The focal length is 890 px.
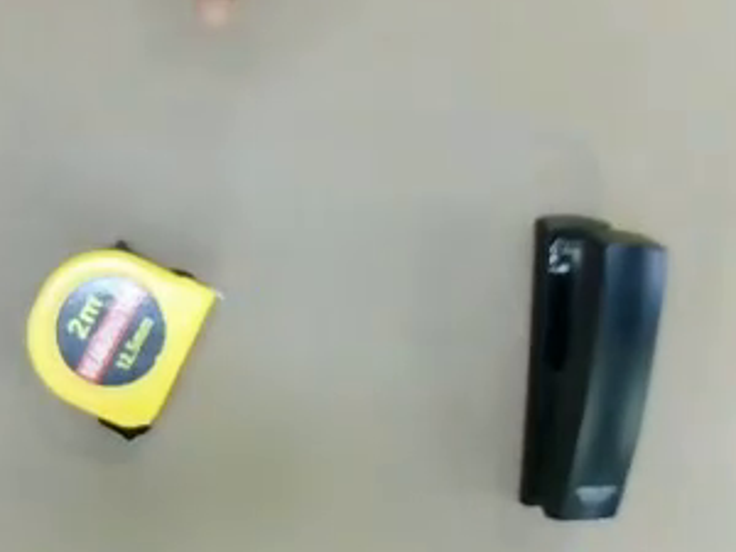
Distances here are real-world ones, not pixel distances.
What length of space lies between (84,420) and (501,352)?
16.8 centimetres

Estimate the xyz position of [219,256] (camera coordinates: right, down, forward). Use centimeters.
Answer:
(-5.6, -0.8, 33.3)

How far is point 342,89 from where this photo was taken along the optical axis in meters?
0.34

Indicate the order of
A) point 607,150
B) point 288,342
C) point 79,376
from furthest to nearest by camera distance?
point 607,150, point 288,342, point 79,376

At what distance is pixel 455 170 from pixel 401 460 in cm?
11.7

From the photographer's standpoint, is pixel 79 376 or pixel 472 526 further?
pixel 472 526

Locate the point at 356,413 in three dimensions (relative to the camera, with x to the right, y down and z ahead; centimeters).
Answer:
(-0.4, 5.4, 34.7)

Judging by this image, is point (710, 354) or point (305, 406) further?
point (710, 354)

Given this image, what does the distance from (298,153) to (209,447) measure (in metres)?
0.12

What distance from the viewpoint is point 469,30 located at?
354 millimetres

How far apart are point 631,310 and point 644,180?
8.3 centimetres

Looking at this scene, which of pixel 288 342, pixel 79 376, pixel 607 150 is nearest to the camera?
pixel 79 376

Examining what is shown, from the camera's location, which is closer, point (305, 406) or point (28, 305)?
point (28, 305)

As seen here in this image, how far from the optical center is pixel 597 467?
32.9cm

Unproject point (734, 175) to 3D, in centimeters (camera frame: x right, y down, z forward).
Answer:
(16.9, -4.7, 38.6)

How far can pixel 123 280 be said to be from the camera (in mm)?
304

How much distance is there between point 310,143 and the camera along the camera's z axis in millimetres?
340

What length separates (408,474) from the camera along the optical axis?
13.91 inches

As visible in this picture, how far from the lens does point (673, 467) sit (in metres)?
0.38

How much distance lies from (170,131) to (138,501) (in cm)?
14.3

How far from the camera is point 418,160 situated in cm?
35.0

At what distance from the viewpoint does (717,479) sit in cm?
39.0

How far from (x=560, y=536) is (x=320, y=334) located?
13.9 cm
